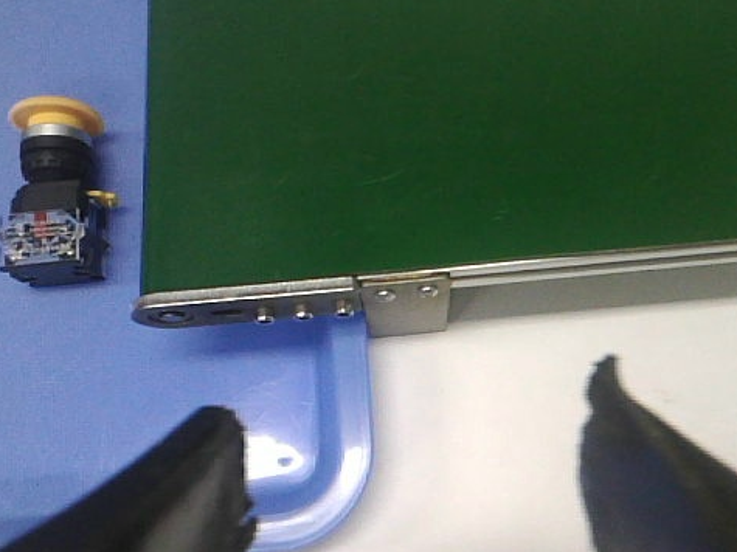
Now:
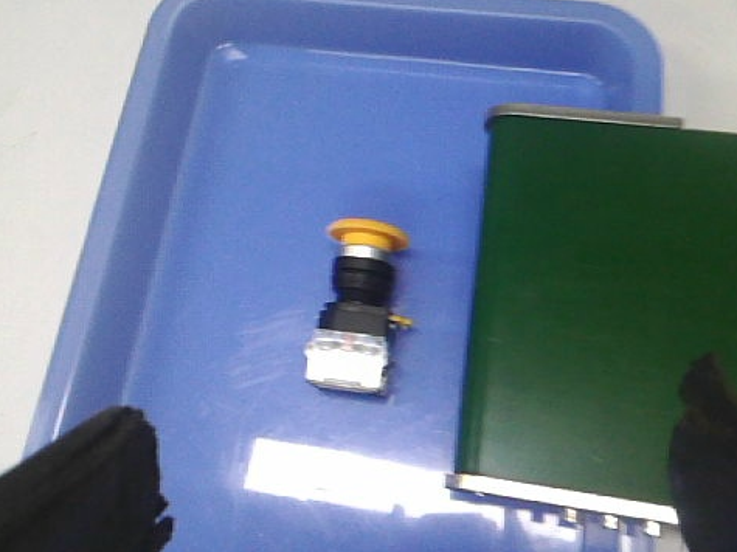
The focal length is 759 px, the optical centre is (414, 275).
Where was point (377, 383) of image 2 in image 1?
[78, 256]
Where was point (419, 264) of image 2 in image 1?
[127, 145]
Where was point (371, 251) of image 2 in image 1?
[57, 129]
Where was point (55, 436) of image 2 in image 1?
out of view
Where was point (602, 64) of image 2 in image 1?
out of view
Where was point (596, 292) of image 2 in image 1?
[267, 104]
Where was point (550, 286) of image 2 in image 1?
[219, 107]
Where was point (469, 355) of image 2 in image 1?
[147, 191]
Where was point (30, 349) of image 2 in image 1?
out of view
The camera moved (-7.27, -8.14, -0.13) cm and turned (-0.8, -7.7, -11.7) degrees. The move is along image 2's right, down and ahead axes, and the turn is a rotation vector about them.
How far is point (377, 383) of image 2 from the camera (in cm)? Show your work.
Same point in image 1: (78, 256)
Lens distortion: small
Without the rotation = (78, 256) rotated by (0.8, 7.7, 11.7) degrees = (204, 192)
Disparity in y = 192 - 383 = -191 px
Pixels from centre = 192 - 275 = -83 px
Depth = (focal length * move down - pixels from centre * move ahead) / disparity = (759 * (-8.14) - (-83) * (-0.13)) / (-191) = (-6178.26 - 10.79) / (-191) = -6189.05 / (-191) = 32.4 cm
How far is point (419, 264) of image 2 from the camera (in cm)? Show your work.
Same point in image 1: (127, 145)
Lens distortion: small
Without the rotation = (127, 145) rotated by (0.8, 7.7, 11.7) degrees = (269, 96)
Disparity in y = 96 - 264 = -168 px
Pixels from centre = 96 - 275 = -179 px
Depth = (focal length * move down - pixels from centre * move ahead) / disparity = (759 * (-8.14) - (-179) * (-0.13)) / (-168) = (-6178.26 - 23.27) / (-168) = -6201.53 / (-168) = 36.9 cm
